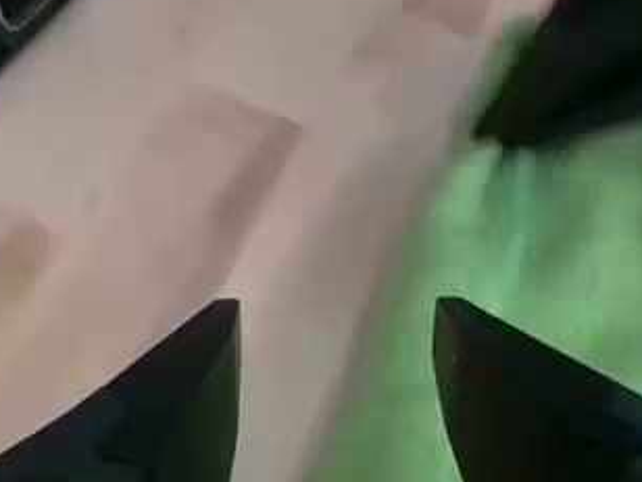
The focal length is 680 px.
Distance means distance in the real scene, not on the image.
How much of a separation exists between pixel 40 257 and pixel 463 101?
0.140 m

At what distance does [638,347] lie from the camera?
18.8 centimetres

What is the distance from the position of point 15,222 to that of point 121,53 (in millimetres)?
67

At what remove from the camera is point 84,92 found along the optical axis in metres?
0.200

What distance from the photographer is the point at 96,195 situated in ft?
0.604

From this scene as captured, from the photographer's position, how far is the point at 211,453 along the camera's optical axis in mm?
81

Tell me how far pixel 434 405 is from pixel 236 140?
3.70 inches

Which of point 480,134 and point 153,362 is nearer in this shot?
point 153,362

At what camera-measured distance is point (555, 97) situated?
0.200 m

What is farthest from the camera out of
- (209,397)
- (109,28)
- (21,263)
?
(109,28)

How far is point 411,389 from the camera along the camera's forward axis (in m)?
0.170

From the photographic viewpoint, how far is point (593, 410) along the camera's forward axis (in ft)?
0.232

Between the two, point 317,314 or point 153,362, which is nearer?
point 153,362

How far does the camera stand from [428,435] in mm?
164

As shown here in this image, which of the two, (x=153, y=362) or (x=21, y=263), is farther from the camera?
(x=21, y=263)

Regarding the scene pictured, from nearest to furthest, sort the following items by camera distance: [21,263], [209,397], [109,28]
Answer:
1. [209,397]
2. [21,263]
3. [109,28]

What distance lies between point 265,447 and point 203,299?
0.040 meters

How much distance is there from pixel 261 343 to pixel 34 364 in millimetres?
55

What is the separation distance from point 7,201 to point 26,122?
27 mm

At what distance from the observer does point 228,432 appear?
3.60 inches

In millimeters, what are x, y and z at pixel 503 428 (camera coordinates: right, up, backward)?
(21, -22, -82)

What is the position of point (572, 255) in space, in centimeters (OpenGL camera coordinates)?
(7.1, -0.4, -19.7)

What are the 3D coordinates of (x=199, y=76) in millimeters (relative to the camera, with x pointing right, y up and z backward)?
(-39, 52, -211)
